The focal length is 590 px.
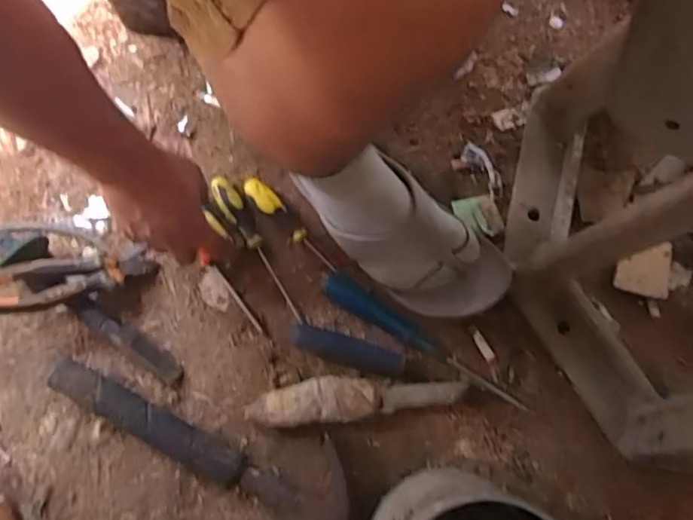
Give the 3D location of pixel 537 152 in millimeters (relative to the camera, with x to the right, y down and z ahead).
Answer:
(205, -115, 636)

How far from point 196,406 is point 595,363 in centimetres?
39.6

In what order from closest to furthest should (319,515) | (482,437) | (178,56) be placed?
(319,515)
(482,437)
(178,56)

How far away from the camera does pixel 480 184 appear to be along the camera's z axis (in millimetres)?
642

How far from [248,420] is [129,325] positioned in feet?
0.504

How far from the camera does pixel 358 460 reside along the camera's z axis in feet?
1.885

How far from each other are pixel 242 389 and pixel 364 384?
122mm

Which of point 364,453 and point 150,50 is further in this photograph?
point 150,50

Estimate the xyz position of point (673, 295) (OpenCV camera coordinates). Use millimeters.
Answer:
(346, 37, 627)

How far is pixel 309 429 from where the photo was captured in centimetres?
58.0

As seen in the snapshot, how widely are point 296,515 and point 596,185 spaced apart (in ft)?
1.508

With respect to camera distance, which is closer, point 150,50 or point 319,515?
point 319,515

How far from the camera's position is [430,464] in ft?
1.916

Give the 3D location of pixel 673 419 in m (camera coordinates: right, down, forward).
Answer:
(0.278, 0.135, 0.503)

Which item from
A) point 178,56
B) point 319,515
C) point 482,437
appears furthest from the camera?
point 178,56

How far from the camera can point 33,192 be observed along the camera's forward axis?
63.9cm

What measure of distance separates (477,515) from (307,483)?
0.528ft

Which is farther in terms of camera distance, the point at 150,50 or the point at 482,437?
the point at 150,50

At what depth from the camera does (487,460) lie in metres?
0.588

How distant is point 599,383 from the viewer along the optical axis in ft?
1.921

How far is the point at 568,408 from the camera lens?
598 millimetres

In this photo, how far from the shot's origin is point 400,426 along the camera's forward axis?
1.930 feet

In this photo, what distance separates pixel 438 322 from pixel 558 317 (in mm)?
120
